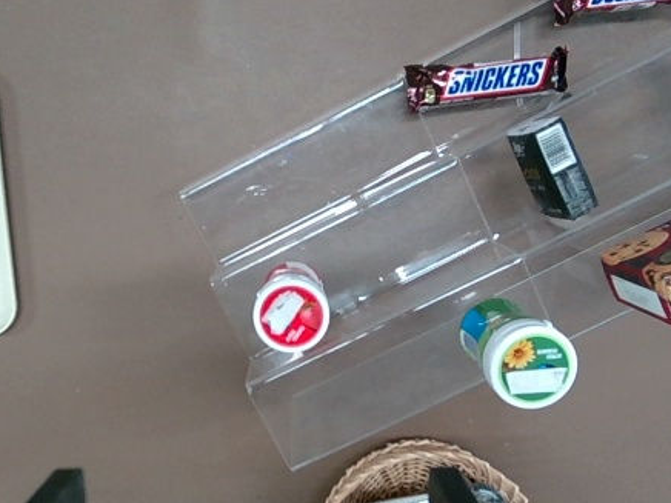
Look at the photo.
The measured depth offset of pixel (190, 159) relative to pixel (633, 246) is 137 millimeters.
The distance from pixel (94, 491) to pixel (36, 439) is 79 millimeters.
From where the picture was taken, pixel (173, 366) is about 590 millimeters away.
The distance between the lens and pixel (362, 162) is 562 millimeters.
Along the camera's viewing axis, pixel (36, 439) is 596 millimeters out.
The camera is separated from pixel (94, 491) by 606 millimeters.
